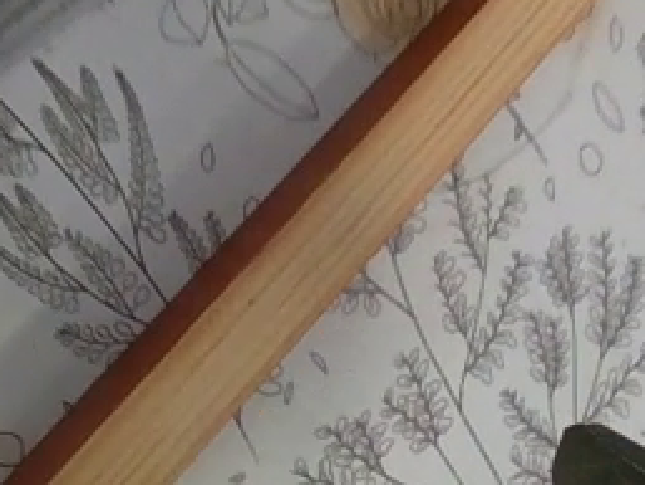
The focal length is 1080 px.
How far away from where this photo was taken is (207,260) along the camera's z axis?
187mm

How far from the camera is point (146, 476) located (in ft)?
0.56

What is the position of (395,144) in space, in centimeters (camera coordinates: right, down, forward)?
(1.2, -1.7, 19.0)

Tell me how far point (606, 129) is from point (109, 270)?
10.7 centimetres

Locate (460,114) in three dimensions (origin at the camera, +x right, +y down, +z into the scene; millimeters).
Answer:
(24, -23, 195)

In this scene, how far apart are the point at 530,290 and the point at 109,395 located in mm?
90

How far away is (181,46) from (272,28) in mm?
17

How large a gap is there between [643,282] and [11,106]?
0.440 feet

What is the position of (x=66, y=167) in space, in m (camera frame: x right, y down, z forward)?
(-0.042, -0.012, 0.176)

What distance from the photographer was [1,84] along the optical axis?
6.73 inches

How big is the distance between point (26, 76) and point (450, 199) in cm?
8.2

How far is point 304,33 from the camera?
19.5cm

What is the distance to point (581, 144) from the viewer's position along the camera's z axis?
222mm

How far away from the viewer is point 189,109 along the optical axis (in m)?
0.18

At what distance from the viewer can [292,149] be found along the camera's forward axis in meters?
0.19

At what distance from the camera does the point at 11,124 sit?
17.2 cm

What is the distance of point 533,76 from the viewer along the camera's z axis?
8.53 inches
